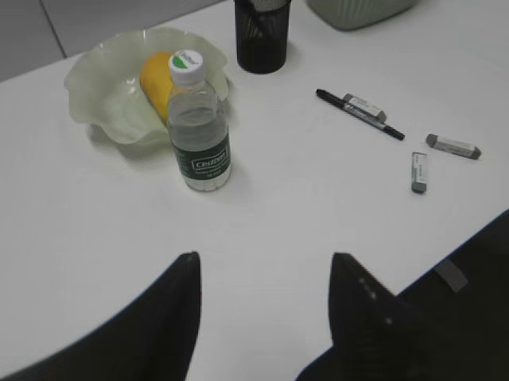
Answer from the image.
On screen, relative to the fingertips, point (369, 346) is lower.
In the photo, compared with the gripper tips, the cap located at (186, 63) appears higher.
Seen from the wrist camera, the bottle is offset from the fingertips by 0.062 m to the left.
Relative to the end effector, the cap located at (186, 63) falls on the left.
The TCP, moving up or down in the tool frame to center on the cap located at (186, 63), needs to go 0.045 m up.
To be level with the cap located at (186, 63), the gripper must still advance 0.264 m.
